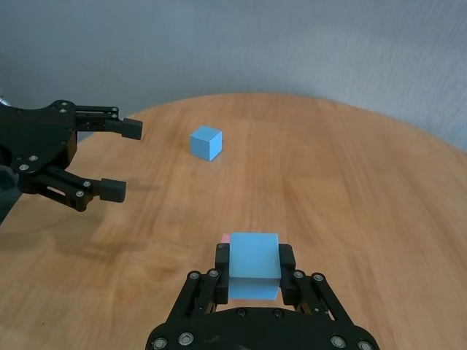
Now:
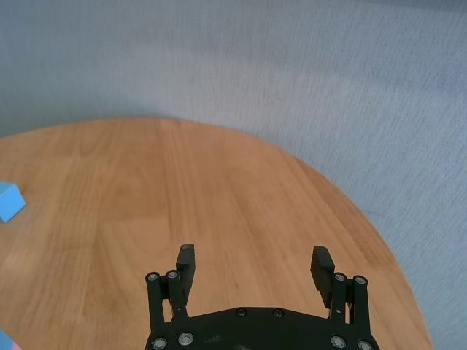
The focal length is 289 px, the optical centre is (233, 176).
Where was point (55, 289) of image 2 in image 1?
[261, 218]
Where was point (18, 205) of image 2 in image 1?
[218, 150]
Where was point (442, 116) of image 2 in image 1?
out of view
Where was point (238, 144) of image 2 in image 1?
[398, 131]
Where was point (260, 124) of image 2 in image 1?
[423, 114]
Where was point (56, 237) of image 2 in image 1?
[251, 180]
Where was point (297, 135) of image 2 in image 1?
[465, 130]
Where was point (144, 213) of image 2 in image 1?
[321, 175]
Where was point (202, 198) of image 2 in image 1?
[372, 172]
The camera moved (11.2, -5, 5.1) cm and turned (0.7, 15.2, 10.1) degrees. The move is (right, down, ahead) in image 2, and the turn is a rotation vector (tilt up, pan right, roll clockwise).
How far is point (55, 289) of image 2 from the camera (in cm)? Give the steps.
Same point in image 1: (261, 218)
Lens distortion: small
Without the rotation = (261, 218) rotated by (-0.7, -15.2, -10.1) degrees = (192, 223)
Shift in x = 192 - 55 = 137 px
Pixels from centre = 192 - 233 = -41 px
Depth = (focal length * move right - pixels from centre * move ahead) / shift = (289 * 11.2 - (-41) * 5.1) / 137 = (3236.8 - (-209.1)) / 137 = 3445.9 / 137 = 25.2 cm
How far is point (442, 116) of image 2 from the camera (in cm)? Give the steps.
Same point in image 1: out of view, so can't triangulate
Depth by eye ≈ 40.1 cm
